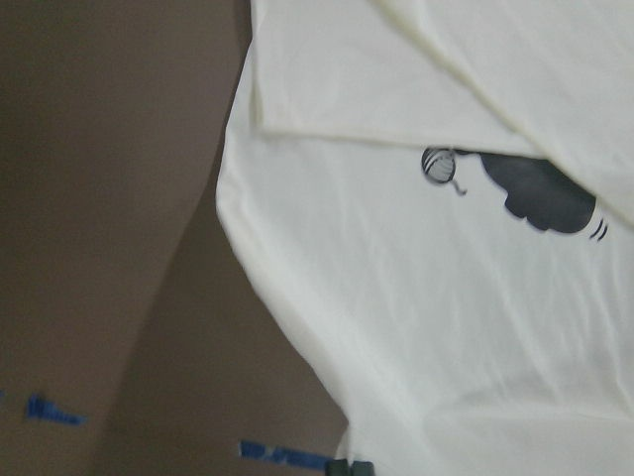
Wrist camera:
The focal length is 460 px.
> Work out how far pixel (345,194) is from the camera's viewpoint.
33.0cm
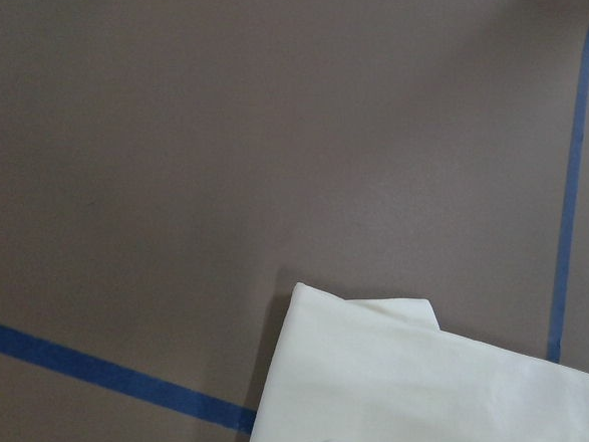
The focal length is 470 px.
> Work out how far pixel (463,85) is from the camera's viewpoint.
30.3cm
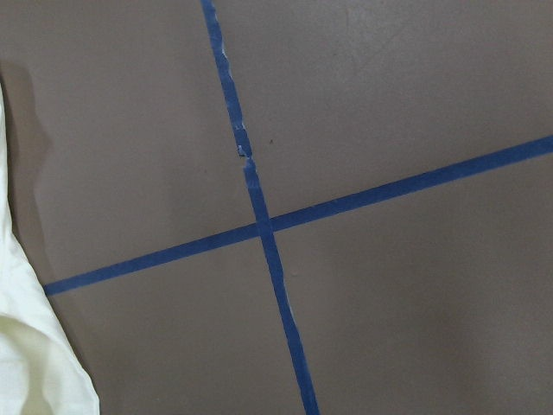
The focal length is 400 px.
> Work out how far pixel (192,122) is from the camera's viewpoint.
30.4cm
